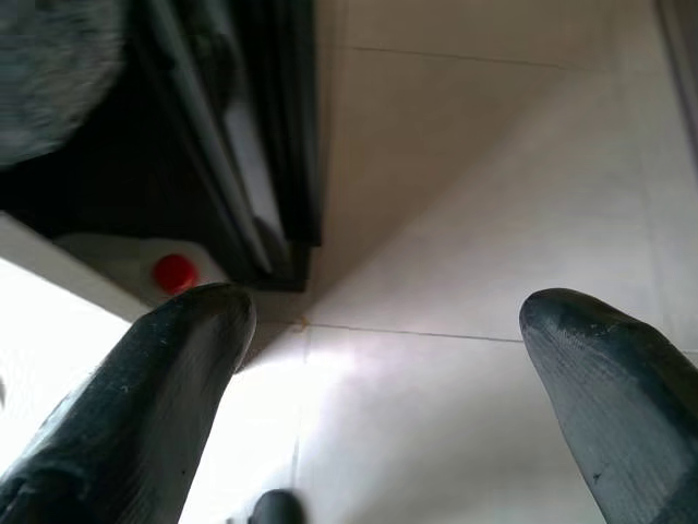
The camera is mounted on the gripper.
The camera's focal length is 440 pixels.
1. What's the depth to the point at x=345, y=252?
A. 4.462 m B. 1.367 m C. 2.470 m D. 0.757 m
D.
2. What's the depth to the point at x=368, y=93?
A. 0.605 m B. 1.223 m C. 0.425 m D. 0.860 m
D.
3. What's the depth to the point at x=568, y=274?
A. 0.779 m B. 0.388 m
A.
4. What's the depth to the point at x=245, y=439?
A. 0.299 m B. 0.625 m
B.
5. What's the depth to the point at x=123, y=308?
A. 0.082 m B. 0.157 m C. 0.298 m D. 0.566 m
C.
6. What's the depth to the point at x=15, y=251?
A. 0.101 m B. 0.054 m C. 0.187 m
C.
